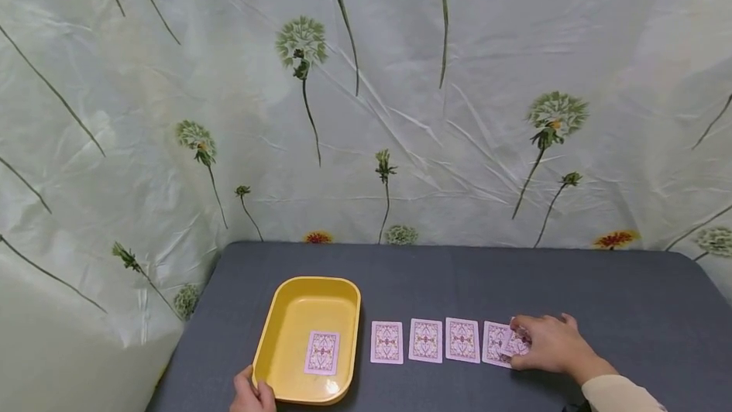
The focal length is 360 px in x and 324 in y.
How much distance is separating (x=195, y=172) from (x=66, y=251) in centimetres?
30.0

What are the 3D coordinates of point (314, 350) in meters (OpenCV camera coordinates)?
(-0.094, 0.291, 0.636)

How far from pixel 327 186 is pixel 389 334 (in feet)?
1.117

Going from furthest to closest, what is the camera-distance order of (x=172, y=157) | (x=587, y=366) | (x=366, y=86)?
(x=172, y=157)
(x=366, y=86)
(x=587, y=366)

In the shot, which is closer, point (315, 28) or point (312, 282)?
point (315, 28)

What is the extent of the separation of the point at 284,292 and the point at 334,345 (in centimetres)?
14.1

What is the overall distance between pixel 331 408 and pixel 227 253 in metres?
0.470

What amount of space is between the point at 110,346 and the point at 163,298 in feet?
0.720

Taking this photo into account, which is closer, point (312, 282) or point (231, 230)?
point (312, 282)

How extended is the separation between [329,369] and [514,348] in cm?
31.2

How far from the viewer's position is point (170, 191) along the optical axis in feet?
2.219

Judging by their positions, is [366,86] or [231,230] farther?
[231,230]

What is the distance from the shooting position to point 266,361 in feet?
1.963

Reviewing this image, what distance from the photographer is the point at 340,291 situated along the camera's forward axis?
2.258 feet

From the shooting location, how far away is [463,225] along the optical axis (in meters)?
0.786

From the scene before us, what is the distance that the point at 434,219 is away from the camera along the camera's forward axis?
2.579 feet

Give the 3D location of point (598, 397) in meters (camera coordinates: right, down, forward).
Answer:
(0.278, 0.254, 0.444)

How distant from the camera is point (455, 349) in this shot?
636mm

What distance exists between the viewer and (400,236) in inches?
32.63

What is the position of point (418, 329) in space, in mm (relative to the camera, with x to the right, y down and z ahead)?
(97, 254, 668)

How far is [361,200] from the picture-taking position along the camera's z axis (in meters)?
0.764

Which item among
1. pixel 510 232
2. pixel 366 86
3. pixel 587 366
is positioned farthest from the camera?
pixel 510 232

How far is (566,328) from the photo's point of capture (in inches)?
22.03
